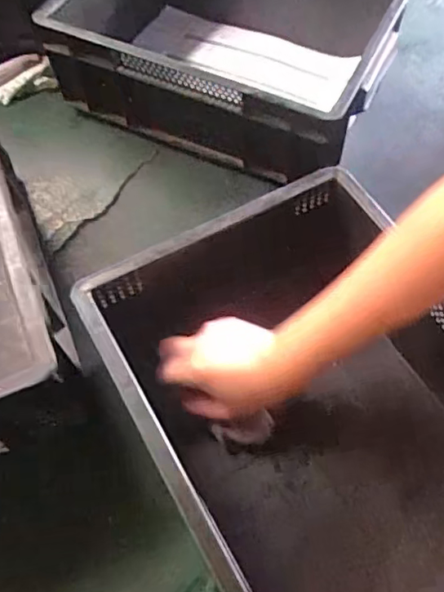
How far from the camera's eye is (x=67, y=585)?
43.0 centimetres

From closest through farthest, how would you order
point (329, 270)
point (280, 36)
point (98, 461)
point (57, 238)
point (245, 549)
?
point (245, 549) < point (98, 461) < point (329, 270) < point (57, 238) < point (280, 36)

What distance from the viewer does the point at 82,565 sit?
437 millimetres

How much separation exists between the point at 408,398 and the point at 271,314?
147 mm

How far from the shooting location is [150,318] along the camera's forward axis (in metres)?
0.503

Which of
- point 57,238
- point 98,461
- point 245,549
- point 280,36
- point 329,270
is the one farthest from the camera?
point 280,36

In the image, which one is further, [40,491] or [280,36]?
[280,36]

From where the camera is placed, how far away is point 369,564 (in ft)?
1.366

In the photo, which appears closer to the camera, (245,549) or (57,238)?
(245,549)

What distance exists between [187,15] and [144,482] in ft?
1.887

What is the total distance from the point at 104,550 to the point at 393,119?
549 millimetres

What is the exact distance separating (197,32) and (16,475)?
0.562 metres

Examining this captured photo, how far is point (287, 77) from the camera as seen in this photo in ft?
2.284

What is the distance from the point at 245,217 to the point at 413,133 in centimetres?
31.8

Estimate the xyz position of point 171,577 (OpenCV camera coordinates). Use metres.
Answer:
(-0.036, 0.210, 0.427)

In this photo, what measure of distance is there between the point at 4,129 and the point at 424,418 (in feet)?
1.743

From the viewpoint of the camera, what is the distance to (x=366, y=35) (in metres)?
0.701

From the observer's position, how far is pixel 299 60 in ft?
2.315

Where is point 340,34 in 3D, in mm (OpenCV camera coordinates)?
(154, -335, 710)

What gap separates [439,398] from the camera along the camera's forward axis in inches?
18.98

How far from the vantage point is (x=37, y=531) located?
44.9 centimetres

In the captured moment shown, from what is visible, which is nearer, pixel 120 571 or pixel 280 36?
pixel 120 571

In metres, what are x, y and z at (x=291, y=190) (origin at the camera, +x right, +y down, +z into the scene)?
(0.059, -0.087, 0.461)
